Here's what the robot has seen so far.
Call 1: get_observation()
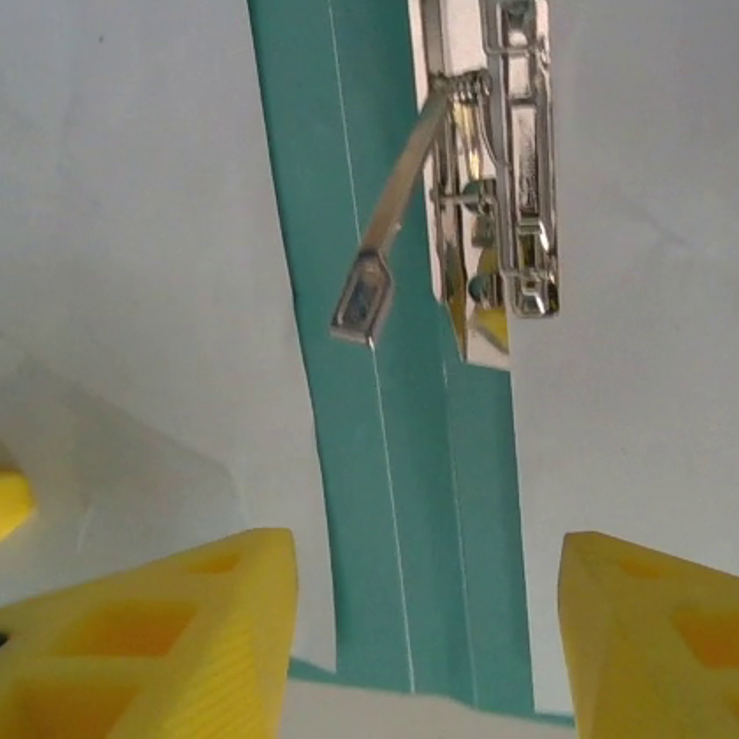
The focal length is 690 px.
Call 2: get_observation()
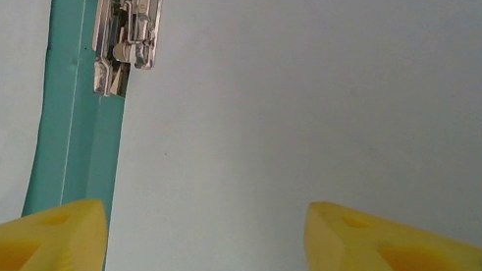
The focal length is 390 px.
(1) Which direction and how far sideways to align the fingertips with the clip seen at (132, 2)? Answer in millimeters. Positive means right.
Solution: -33
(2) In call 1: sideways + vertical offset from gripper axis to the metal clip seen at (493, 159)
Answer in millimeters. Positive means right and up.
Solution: (+15, +33)
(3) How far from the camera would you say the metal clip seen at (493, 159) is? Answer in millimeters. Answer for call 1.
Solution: 160
